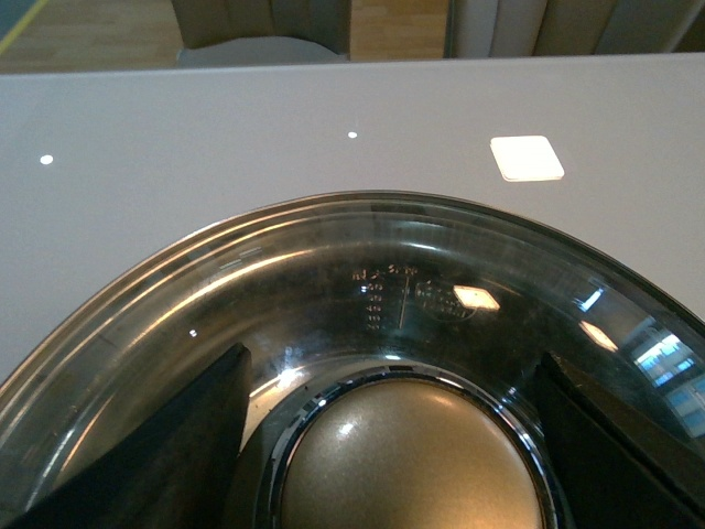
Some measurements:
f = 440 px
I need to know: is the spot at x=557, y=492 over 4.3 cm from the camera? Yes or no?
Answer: Yes
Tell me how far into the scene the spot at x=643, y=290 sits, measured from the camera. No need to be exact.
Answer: The spot at x=643, y=290 sits about 15 cm away.
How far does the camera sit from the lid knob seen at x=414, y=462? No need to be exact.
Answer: Somewhere near 8 cm.
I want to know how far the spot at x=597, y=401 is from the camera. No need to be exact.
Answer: Looks like 8 cm.
